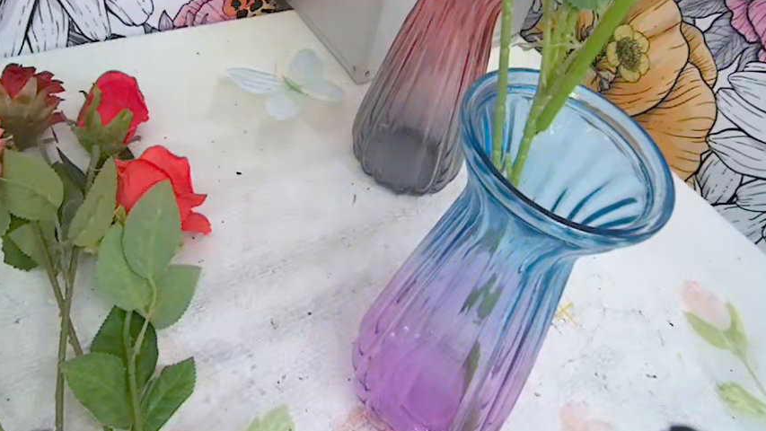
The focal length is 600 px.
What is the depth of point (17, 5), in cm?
54.4
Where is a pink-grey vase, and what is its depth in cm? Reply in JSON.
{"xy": [406, 118], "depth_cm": 49.6}
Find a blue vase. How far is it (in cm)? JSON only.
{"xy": [453, 328], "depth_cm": 31.4}
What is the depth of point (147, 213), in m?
0.398
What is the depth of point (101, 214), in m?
0.393
